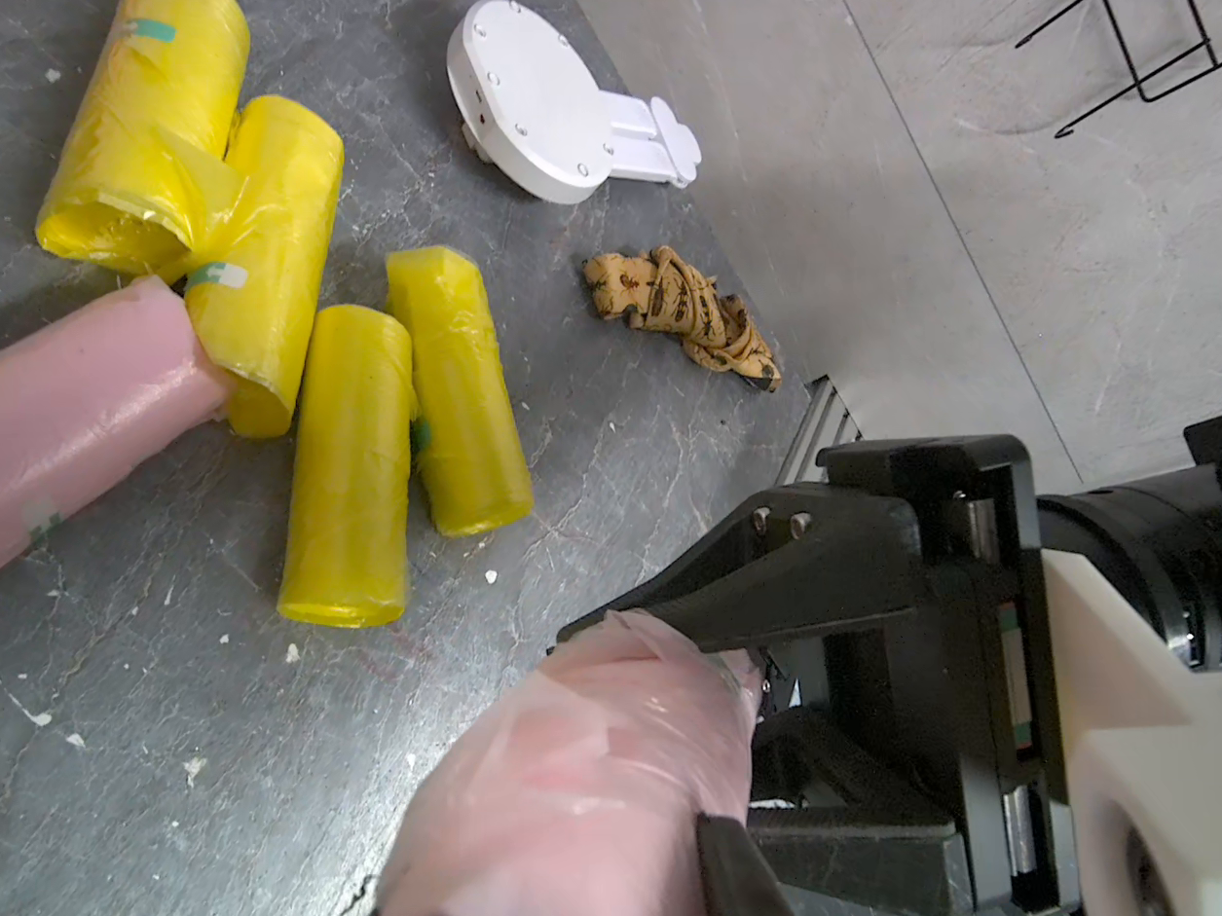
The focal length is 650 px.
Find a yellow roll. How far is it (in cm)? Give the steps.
Location: (473, 468)
Edge pixels: (421, 248), (487, 530)
Span in pixels = √((487 - 421)² + (530 - 248)²) = 290 px
Physical span ≈ 13.9 cm
Depth = focal length × physical span / span in pixels = 650 × 13.9 / 290 = 31.2 cm
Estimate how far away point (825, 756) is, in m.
0.151
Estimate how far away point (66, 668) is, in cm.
22.9
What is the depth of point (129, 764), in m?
0.233
